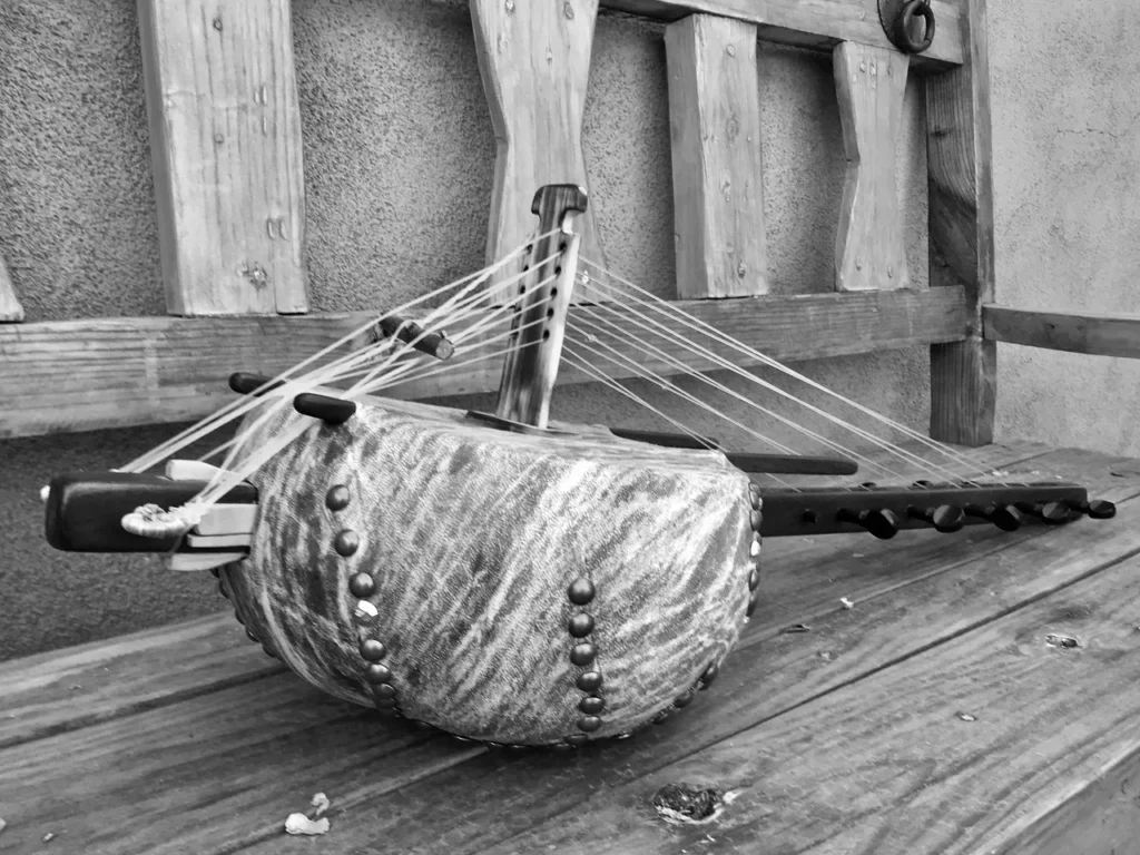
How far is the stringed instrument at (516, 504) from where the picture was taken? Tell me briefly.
Looking through the camera, the stringed instrument at (516, 504) is about 0.672 m away.
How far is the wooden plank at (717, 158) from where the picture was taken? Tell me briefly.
Looking through the camera, the wooden plank at (717, 158) is about 1.235 m away.
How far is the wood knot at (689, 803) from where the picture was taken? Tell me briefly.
Looking through the camera, the wood knot at (689, 803) is about 0.702 m away.
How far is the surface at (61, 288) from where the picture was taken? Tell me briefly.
Looking through the camera, the surface at (61, 288) is about 0.952 m away.
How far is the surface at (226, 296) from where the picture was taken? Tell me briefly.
Looking through the camera, the surface at (226, 296) is about 0.953 m away.
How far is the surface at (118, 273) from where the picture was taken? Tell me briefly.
Looking through the camera, the surface at (118, 273) is about 0.974 m away.
